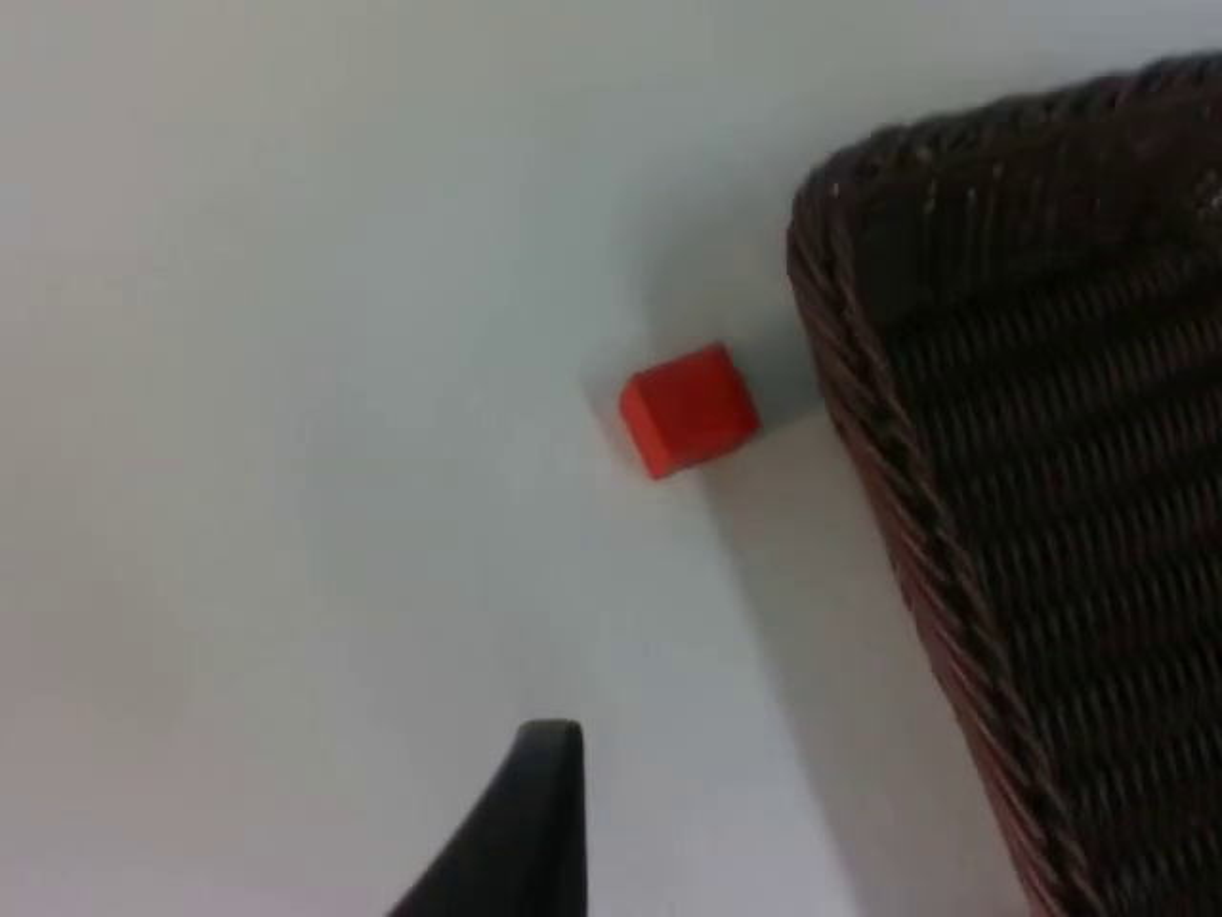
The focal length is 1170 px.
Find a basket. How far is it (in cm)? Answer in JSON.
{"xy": [1032, 480], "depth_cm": 34.9}
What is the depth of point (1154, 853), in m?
0.33
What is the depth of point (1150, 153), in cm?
35.2
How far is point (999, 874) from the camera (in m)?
0.33
